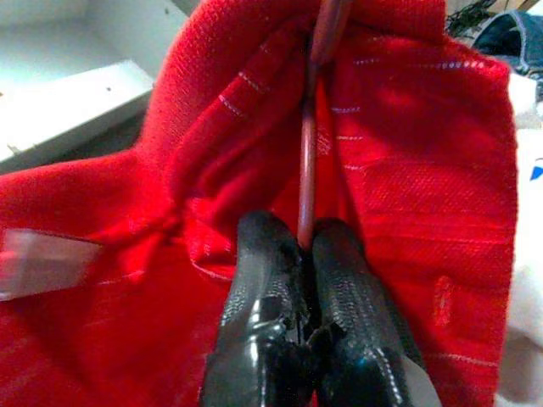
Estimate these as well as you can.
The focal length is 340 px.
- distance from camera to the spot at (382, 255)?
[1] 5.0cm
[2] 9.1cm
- [2] 9.1cm
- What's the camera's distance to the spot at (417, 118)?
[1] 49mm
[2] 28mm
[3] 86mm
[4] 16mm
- [3] 86mm
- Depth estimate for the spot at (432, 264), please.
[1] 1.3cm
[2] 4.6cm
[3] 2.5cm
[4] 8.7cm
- [4] 8.7cm
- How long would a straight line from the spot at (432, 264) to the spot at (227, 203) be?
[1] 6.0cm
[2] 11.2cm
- [1] 6.0cm
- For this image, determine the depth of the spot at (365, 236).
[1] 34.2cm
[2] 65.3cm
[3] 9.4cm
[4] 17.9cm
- [3] 9.4cm
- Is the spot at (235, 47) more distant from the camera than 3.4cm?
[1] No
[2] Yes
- [2] Yes
